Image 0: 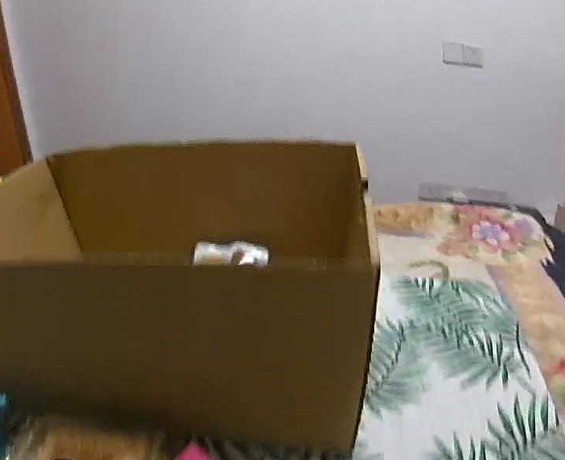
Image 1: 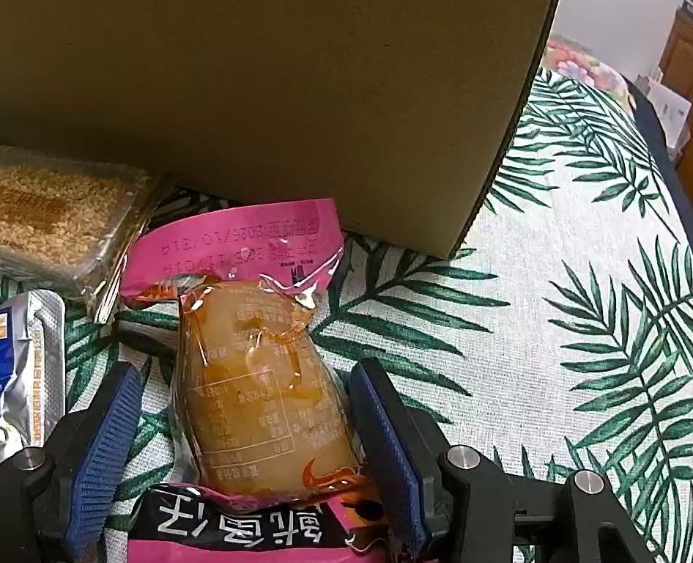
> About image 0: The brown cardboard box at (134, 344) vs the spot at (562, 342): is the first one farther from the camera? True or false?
False.
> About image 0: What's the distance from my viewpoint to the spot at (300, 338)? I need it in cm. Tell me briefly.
Somewhere near 22cm.
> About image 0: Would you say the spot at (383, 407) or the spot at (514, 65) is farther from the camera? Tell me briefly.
The spot at (514, 65), I'd say.
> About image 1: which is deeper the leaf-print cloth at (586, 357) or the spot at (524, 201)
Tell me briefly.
The spot at (524, 201).
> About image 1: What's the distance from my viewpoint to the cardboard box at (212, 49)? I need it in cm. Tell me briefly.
Depth: 11cm.
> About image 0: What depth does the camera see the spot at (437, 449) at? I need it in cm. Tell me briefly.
Roughly 26cm from the viewpoint.
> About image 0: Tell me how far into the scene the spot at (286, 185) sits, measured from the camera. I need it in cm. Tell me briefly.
Its depth is about 43cm.
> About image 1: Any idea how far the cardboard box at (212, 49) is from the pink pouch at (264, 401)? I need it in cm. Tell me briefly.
Roughly 9cm.
